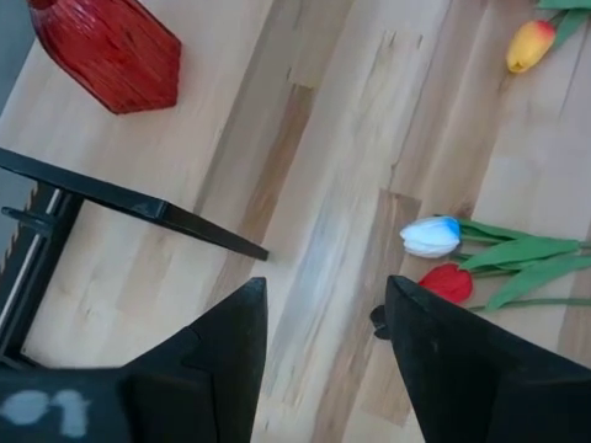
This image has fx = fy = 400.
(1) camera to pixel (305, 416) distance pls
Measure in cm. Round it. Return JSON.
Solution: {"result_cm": 35}
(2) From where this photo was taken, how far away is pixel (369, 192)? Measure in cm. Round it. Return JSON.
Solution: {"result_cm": 38}
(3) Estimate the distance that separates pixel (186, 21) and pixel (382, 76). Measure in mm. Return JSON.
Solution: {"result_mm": 200}
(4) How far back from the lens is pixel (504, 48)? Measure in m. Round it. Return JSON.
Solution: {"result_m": 0.37}
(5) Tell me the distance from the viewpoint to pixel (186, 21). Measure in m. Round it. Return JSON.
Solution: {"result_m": 0.28}
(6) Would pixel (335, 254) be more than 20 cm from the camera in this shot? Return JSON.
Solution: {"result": true}
